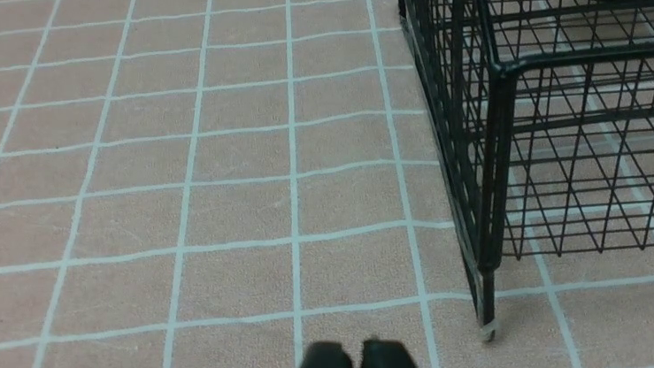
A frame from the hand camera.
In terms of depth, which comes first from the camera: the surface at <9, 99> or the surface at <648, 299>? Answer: surface at <648, 299>
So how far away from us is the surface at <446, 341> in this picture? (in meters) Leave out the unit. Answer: 0.286
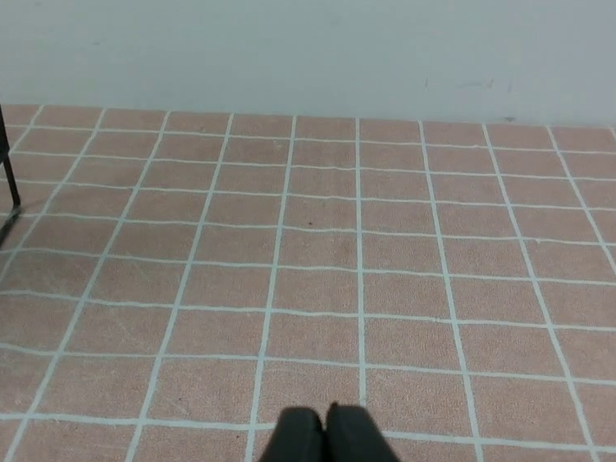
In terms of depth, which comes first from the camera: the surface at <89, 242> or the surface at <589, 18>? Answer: surface at <89, 242>
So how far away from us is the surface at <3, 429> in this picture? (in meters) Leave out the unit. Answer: 0.319
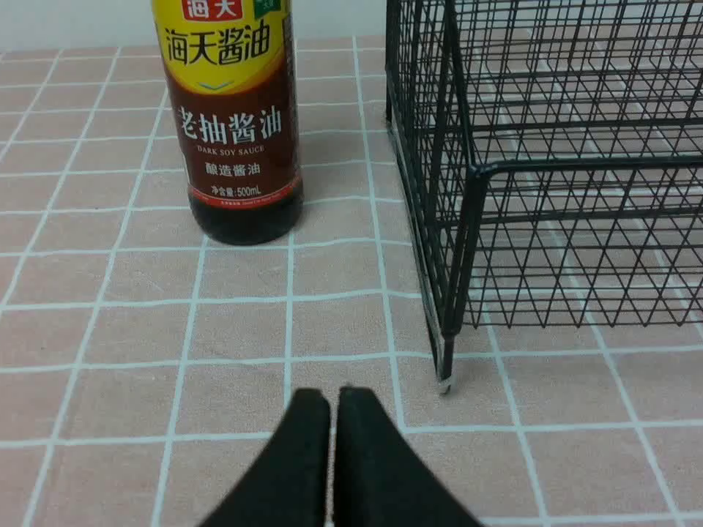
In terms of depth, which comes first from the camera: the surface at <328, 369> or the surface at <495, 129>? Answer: surface at <328, 369>
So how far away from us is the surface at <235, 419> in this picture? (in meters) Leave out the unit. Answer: 0.278
